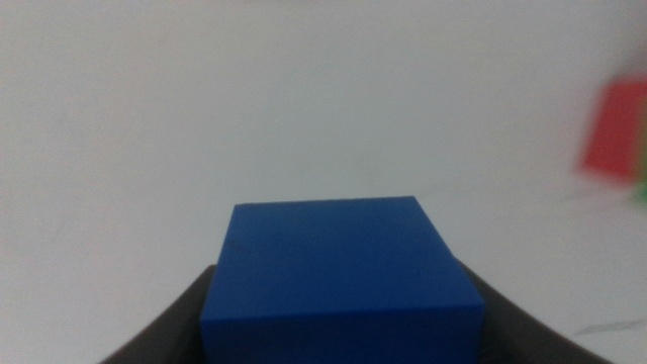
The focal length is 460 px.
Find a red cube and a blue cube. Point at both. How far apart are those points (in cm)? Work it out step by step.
Red cube: at (615, 127), depth ~ 26.2 cm
Blue cube: at (339, 273), depth ~ 11.6 cm
Offset in the image plane ~ 17.0 cm
Depth offset = 26.2 - 11.6 = 14.6 cm
Distance = sqrt(offset in the image plane**2 + depth offset**2) = sqrt(17.0**2 + 14.6**2) = 22.4 cm
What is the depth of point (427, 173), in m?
0.272
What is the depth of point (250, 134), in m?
0.271
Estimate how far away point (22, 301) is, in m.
0.293
